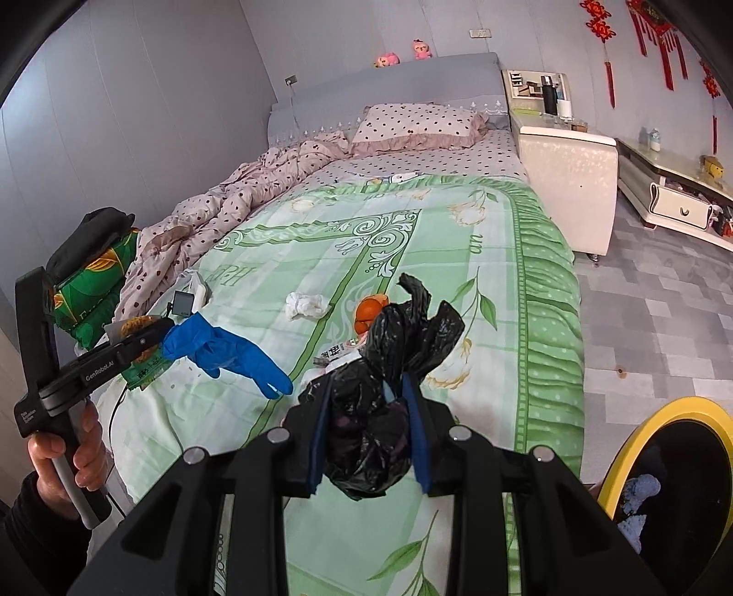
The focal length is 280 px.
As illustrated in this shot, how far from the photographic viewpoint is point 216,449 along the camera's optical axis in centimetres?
30.9

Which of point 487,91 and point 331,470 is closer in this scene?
point 331,470

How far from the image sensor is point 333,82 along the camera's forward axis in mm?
1704

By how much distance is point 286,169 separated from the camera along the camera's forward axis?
1499 millimetres

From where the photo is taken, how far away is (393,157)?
1.355 meters

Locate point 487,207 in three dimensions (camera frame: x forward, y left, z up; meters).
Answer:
(0.538, -0.262, 0.227)

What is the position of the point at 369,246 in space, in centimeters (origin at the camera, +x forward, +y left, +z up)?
(59.4, -0.8, 14.2)

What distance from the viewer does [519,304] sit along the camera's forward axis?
346 millimetres

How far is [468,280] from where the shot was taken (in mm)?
410

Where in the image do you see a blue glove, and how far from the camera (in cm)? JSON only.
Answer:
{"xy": [228, 353], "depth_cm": 22.5}

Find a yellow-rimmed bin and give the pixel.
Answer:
[674, 477]

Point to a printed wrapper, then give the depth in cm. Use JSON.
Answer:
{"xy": [334, 353], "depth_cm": 37.6}

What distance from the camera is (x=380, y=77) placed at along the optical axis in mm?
1534

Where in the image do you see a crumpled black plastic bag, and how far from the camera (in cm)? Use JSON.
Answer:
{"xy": [390, 366], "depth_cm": 12.3}

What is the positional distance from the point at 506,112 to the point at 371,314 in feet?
5.784

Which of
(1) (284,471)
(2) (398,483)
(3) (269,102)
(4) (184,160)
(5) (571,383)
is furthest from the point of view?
(3) (269,102)

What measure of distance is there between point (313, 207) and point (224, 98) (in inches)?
75.61

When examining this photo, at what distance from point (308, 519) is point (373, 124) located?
6.038 feet

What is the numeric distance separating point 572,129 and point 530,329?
1130mm

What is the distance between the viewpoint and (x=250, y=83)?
1774mm
